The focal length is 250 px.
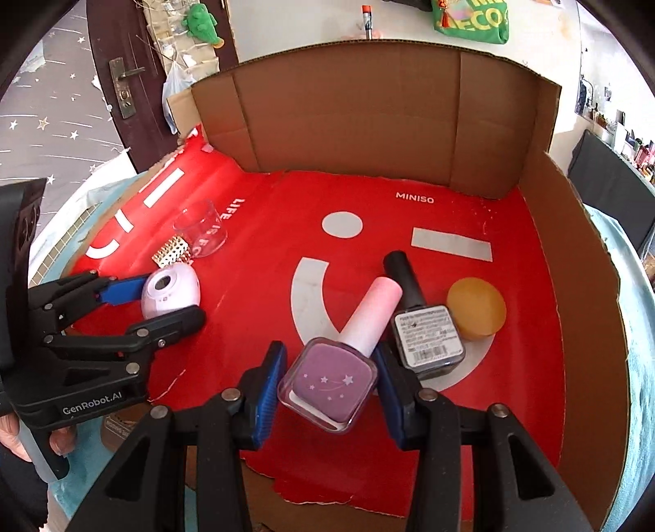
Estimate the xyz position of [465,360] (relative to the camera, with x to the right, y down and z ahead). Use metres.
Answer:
(0.076, 0.042, 0.120)

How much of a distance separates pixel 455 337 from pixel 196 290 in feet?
0.526

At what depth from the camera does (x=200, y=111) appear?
0.217 meters

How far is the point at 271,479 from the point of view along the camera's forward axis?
0.287 ft

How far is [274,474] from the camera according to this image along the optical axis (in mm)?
90

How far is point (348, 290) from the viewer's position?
15.6cm

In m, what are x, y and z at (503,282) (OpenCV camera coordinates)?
(0.123, -0.001, 0.145)

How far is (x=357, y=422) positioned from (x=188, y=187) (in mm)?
272

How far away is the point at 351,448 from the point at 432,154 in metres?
0.229

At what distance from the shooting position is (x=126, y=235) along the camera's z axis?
187mm

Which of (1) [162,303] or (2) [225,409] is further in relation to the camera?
(1) [162,303]

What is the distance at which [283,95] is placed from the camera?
0.187m

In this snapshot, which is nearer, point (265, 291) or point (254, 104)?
point (265, 291)

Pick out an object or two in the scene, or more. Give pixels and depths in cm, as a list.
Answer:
- dark nail polish bottle [426,332]: 11.2 cm
- amber disc [477,309]: 11.8 cm

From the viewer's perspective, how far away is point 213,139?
0.248m

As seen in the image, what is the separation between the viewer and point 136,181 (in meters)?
0.183

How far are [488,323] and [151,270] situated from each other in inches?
10.20

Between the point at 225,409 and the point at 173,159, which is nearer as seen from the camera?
the point at 225,409
